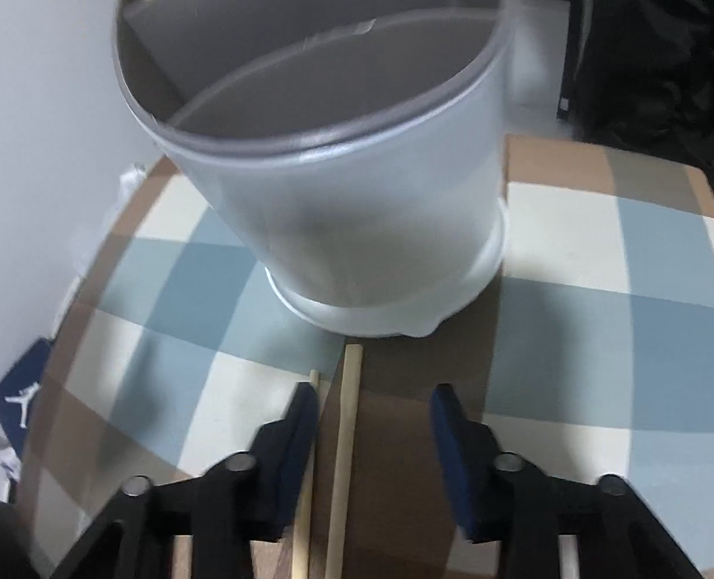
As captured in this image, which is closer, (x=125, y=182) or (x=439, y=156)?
(x=439, y=156)

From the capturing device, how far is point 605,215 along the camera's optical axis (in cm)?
14.5

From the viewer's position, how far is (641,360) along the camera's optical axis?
0.11 metres

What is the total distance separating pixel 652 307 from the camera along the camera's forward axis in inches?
4.60

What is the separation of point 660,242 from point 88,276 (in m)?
0.37

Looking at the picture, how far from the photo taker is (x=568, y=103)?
2.343 ft

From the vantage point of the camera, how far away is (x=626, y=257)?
0.13m

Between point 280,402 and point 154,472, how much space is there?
0.08 meters

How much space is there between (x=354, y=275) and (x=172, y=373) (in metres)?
0.12

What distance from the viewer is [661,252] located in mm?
127

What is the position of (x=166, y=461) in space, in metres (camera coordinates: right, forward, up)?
(-0.091, 0.138, -0.080)

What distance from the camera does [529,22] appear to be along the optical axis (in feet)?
3.84

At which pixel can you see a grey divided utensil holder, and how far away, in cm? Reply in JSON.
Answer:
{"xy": [354, 187], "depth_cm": 6.7}

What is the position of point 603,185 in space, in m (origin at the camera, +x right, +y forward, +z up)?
(0.132, 0.154, 0.058)

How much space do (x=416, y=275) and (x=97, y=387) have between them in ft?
0.65

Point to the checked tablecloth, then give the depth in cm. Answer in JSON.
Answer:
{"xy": [628, 257], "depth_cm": 13.1}

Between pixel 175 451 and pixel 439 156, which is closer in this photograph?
pixel 439 156

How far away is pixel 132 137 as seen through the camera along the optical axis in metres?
0.84

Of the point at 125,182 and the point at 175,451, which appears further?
the point at 125,182
